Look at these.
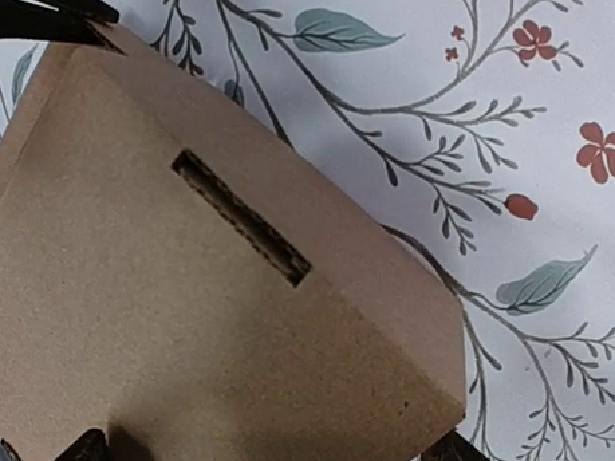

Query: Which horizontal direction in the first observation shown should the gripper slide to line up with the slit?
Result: left
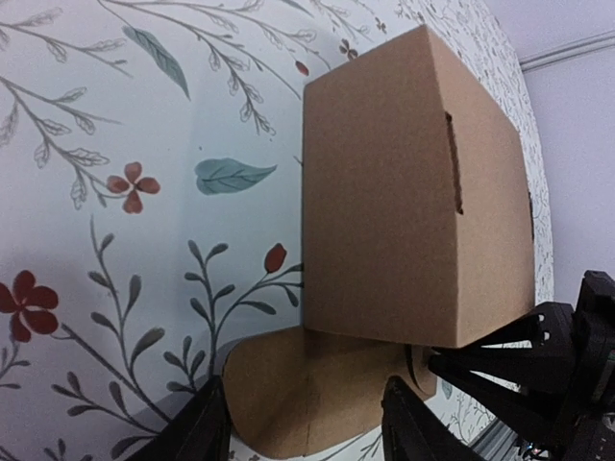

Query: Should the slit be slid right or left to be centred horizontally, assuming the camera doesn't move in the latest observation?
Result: left
